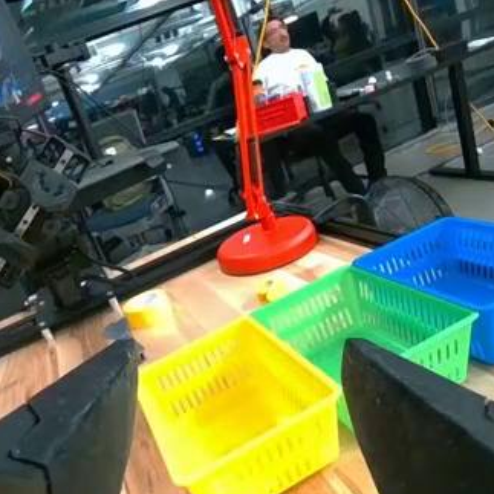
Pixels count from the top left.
If you cut the picture in two and binned the half with the green basket at (x=349, y=305), which half, left or right, did you bin?
(A) left
(B) right
-> B
A person stands in front of the camera, facing it. Which of their hands, right or left, is nearer to the green basket at (x=349, y=305)?
(A) right
(B) left
-> B
